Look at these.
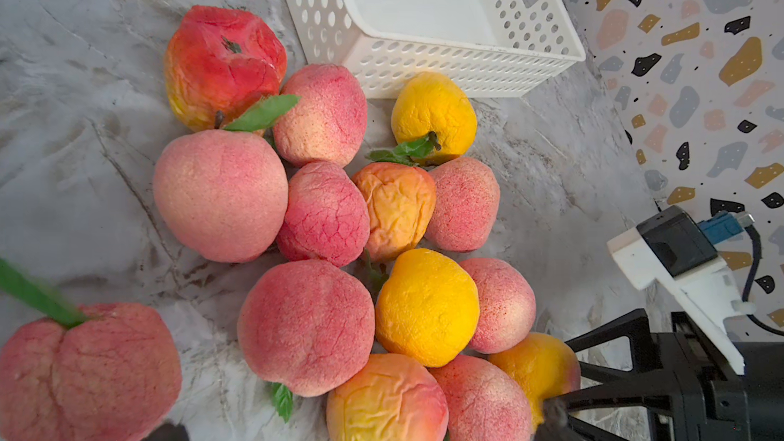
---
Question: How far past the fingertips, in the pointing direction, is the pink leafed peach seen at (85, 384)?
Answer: About 3.6 cm.

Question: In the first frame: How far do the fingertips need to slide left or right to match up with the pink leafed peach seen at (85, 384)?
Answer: Left by 10.3 cm.

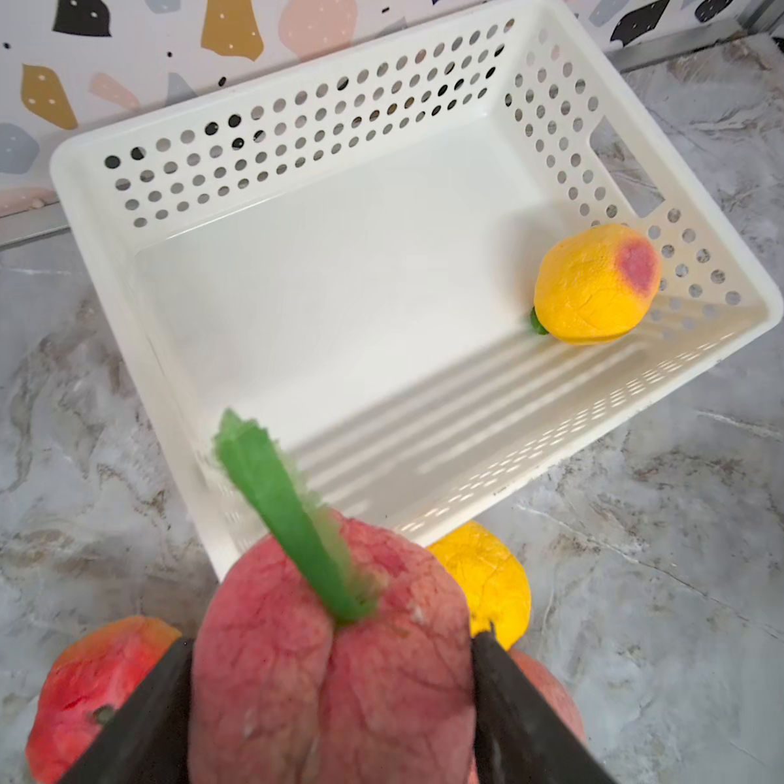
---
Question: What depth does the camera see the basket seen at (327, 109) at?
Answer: About 27.7 cm.

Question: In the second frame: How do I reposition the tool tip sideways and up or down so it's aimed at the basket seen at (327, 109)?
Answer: Left by 0.6 cm / up by 12.0 cm.

